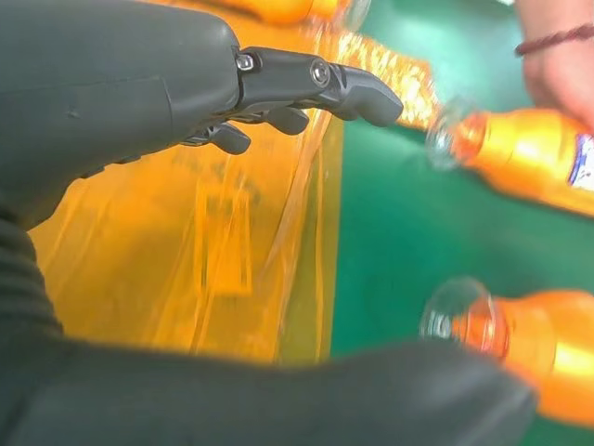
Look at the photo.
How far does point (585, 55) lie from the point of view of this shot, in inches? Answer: Approximately 12.9 in.
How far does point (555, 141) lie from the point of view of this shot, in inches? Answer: Approximately 12.9 in.
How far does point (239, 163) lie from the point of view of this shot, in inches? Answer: Approximately 11.5 in.
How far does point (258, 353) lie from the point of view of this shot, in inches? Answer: Approximately 8.8 in.
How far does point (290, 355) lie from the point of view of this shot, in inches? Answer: Approximately 9.0 in.
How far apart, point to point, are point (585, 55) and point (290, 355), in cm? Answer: Roughly 34.2 cm.
